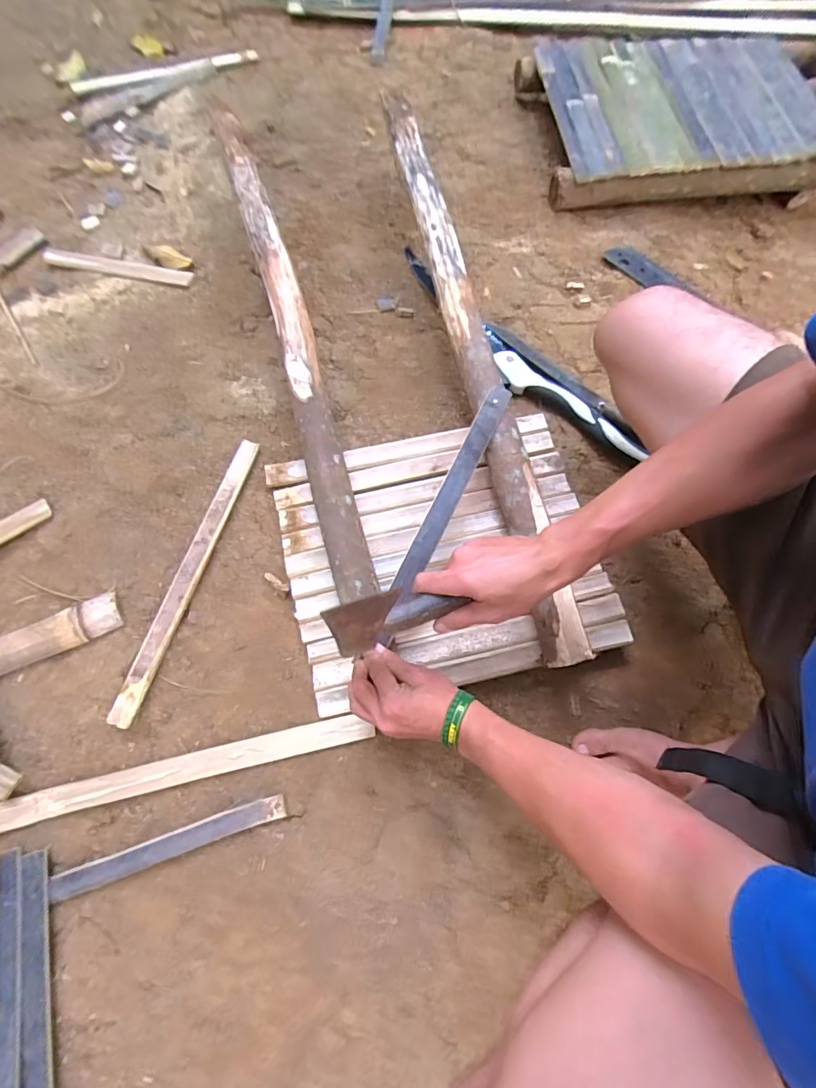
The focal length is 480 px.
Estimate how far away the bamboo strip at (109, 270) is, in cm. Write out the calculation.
Edges: (42, 256), (193, 280)
Actual size ≈ 26.8 cm
Size in pixels = √((193 - 42)² + (280 - 256)²) = 153 px
Distance = focal length · actual size / size in pixels = 480 · 26.8 / 153 = 84.1 cm
